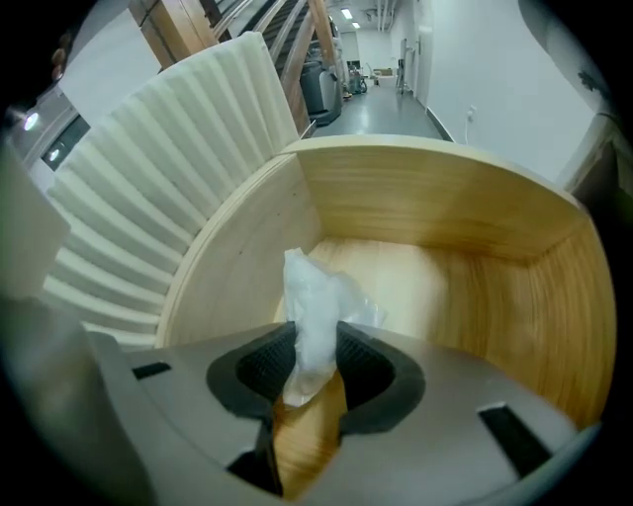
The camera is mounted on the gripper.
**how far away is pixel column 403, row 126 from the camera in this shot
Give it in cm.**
Roughly 113.4 cm from the viewpoint.

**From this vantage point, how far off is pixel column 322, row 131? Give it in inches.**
Approximately 50.5 in.

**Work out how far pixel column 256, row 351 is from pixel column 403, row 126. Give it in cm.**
Somewhere around 194.1 cm.

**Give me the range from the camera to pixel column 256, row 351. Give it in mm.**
Depth: 61 mm.

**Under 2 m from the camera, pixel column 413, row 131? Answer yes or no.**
Yes.

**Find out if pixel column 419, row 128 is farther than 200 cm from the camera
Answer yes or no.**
No.

